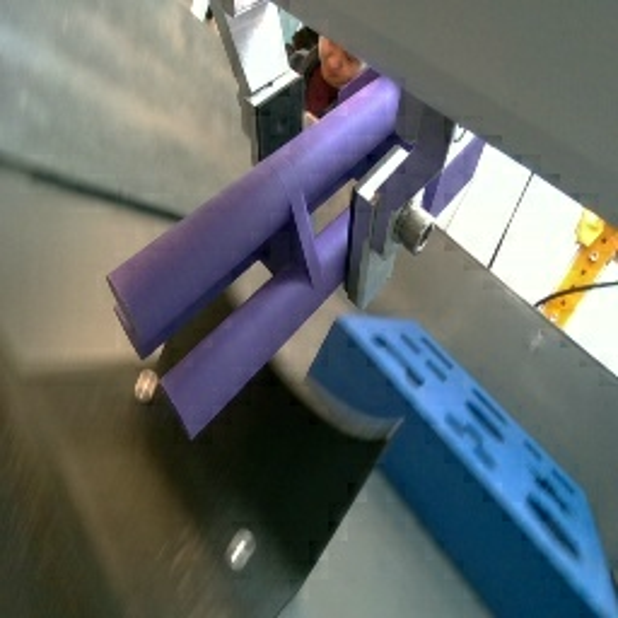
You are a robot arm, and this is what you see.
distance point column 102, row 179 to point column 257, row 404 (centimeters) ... 24
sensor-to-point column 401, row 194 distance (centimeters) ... 10
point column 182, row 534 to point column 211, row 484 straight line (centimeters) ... 3
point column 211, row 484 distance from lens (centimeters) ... 17
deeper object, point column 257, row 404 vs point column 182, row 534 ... point column 257, row 404
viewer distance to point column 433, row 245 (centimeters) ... 57
